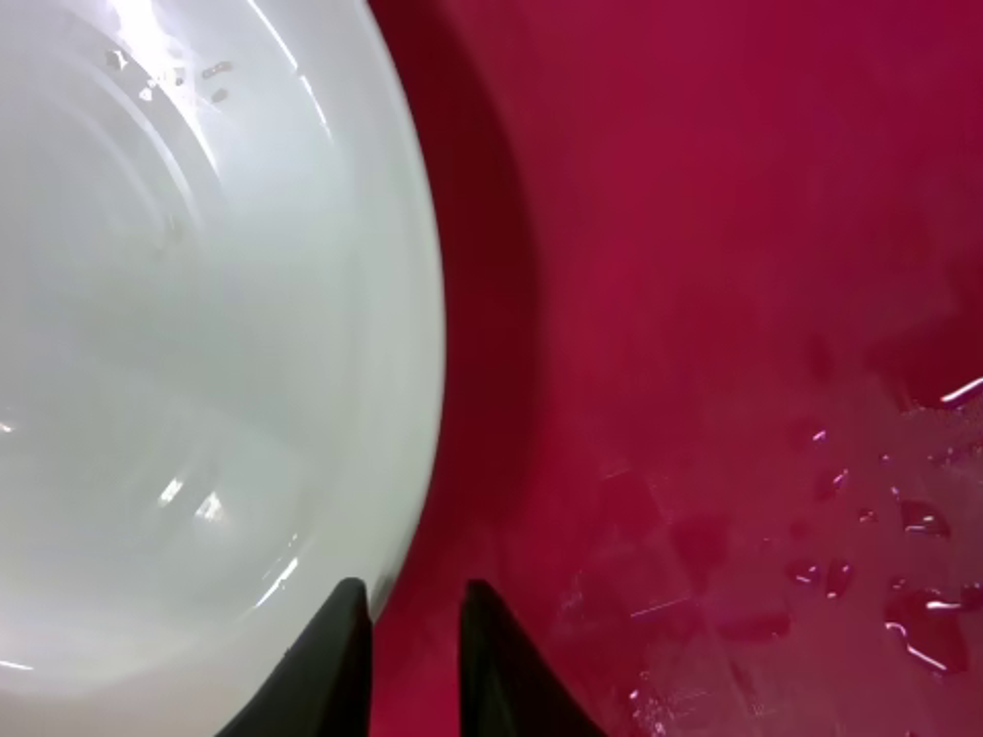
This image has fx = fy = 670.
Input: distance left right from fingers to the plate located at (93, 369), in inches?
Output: 2 inches to the left.
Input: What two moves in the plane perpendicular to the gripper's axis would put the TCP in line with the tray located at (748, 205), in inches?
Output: 2 inches to the right / 2 inches up.
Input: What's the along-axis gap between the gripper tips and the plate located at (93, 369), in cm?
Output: 4 centimeters.
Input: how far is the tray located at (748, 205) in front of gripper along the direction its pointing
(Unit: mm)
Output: 26 millimeters.
